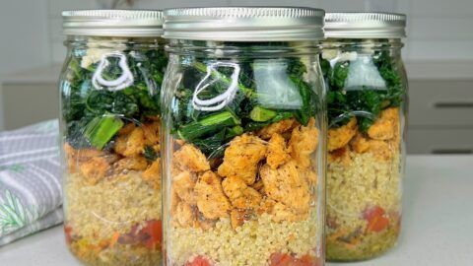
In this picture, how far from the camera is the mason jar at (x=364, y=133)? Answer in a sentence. Relative to the camera, the mason jar at (x=364, y=133) sits at a depth of 646 mm.
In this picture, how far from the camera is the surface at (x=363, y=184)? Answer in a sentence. Relative to the camera, the surface at (x=363, y=184) sits at a depth of 653 mm.
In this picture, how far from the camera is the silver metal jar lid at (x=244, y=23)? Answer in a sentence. Relative to the camera, the silver metal jar lid at (x=244, y=23) sits at a depth of 537 mm.
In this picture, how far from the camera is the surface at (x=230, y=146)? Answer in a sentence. Relative to the camera, the surface at (x=230, y=146) sits at a depth of 551 mm.
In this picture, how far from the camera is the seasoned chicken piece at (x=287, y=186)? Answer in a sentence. Relative to the camera, the seasoned chicken piece at (x=287, y=186) sits at a depth of 563 mm.
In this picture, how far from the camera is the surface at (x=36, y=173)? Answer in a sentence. Relative to the camera, the surface at (x=36, y=173) sits at a depth of 774 mm.
